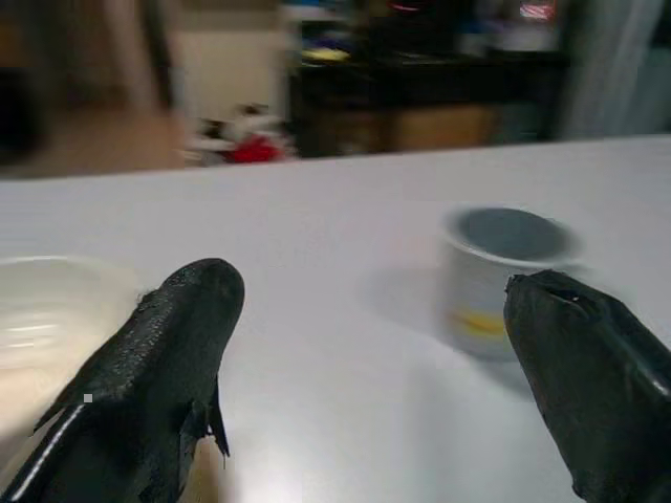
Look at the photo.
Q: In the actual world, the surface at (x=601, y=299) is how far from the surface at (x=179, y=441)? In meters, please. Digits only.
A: 0.077
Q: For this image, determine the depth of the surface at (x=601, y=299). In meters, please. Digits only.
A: 0.076
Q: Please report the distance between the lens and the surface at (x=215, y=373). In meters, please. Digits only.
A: 0.085
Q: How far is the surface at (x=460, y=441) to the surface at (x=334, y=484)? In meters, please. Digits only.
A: 0.074
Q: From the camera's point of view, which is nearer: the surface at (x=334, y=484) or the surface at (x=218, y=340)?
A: surface at (x=218, y=340)
